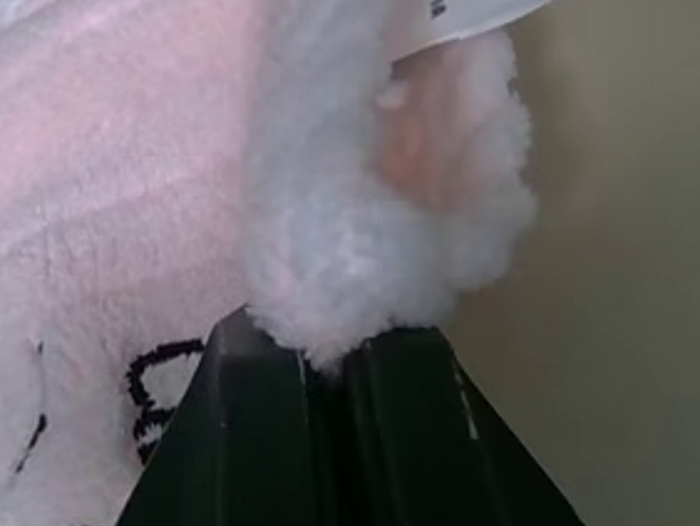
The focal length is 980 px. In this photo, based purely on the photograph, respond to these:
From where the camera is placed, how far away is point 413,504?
6.6 centimetres

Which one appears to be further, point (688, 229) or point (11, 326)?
point (11, 326)

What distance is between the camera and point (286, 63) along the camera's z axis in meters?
0.099

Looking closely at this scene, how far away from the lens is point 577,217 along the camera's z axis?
87mm

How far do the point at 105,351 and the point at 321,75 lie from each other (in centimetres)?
4.1

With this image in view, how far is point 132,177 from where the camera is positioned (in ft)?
0.386

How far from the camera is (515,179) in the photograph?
9.2cm

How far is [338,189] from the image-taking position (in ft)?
0.280

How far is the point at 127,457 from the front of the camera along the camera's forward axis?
4.13 inches

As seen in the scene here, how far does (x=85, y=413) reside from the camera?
11.0 cm

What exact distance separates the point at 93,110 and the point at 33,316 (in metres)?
0.028

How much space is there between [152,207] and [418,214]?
0.039 metres

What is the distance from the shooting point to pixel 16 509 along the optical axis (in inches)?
4.48

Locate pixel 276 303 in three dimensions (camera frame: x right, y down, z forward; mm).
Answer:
(-6, 3, 79)

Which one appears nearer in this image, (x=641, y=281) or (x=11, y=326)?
(x=641, y=281)

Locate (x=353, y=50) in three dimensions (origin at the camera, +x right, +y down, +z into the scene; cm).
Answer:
(0.0, -2.1, 9.7)

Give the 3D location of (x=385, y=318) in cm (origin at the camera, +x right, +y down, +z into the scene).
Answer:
(0.3, 0.4, 8.0)

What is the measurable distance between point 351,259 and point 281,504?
0.077ft

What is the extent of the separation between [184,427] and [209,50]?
60 millimetres
